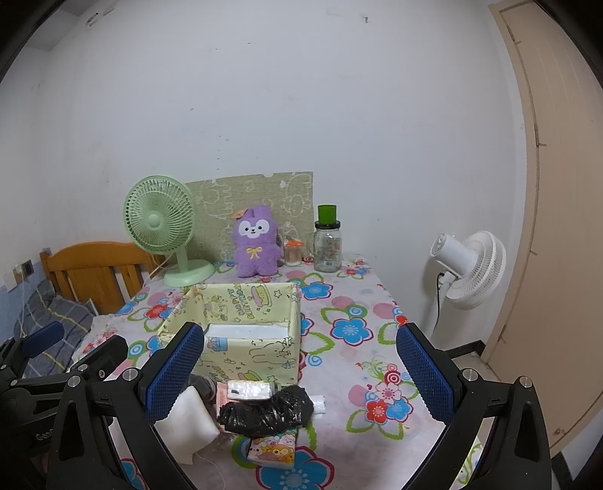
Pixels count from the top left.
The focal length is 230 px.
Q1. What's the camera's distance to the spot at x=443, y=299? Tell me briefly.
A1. Around 709 millimetres.

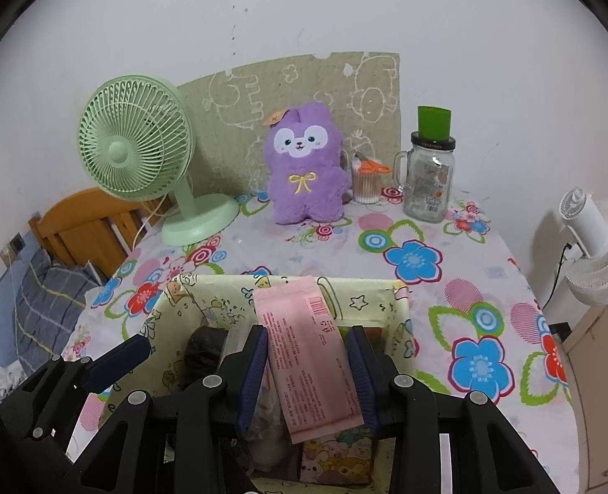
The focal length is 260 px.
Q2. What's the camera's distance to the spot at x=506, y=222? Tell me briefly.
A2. Around 500 millimetres.

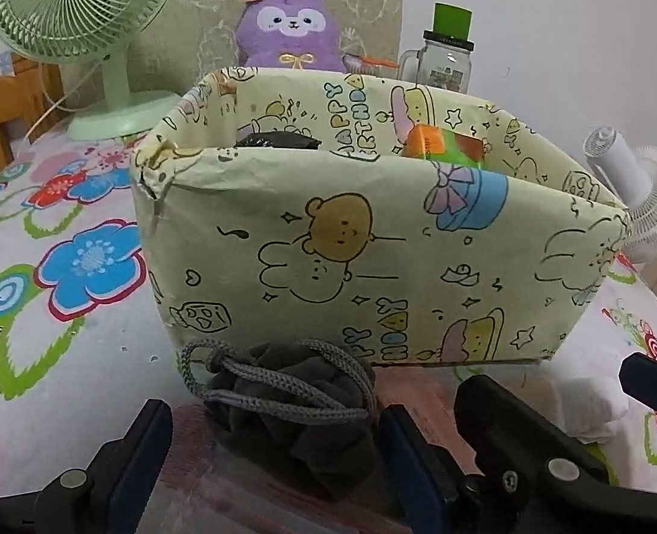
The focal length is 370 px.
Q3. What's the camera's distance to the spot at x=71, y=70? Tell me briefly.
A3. Around 441 millimetres.

